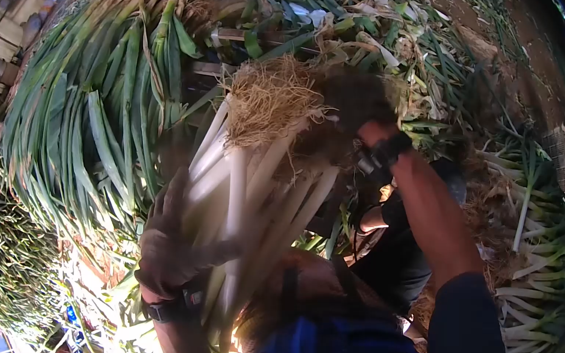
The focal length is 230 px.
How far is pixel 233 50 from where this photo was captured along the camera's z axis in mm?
767

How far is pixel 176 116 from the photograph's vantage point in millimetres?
560

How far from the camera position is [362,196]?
736 mm

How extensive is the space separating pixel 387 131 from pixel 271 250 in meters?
0.239

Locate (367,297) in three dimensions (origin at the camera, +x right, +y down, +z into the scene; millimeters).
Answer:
(167, 230, 367)

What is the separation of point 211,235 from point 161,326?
6.01 inches

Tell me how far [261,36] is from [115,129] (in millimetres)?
507

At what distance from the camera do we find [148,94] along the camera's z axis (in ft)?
1.579

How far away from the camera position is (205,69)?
0.605 meters

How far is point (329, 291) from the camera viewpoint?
37.5cm

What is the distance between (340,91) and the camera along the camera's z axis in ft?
0.924

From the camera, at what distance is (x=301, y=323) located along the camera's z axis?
0.768ft

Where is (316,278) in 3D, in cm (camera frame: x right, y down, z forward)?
(7.4, 21.3, 43.9)

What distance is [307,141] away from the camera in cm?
30.5

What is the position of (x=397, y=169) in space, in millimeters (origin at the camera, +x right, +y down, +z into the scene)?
(146, -12, 262)
